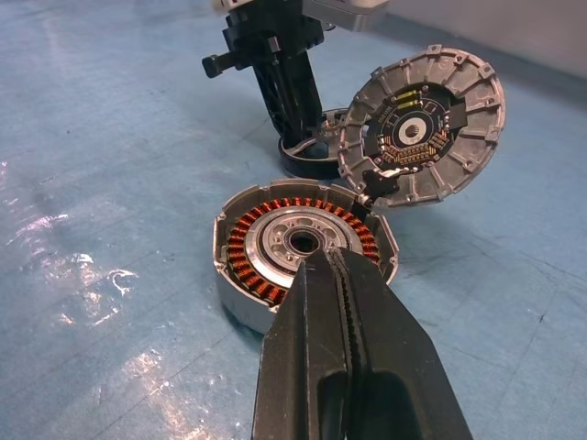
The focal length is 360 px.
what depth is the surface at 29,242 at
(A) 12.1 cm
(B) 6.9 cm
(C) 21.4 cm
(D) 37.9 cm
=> C
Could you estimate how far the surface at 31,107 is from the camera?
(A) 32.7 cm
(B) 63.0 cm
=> A
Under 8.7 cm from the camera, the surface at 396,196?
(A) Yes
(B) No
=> B
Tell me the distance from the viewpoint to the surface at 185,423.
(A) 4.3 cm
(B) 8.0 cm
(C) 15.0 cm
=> C
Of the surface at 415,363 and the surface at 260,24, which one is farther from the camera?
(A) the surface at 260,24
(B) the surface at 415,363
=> A
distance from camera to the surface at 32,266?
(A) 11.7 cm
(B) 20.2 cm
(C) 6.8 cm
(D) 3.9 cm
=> B
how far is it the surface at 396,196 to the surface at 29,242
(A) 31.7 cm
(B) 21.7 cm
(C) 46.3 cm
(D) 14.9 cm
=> B
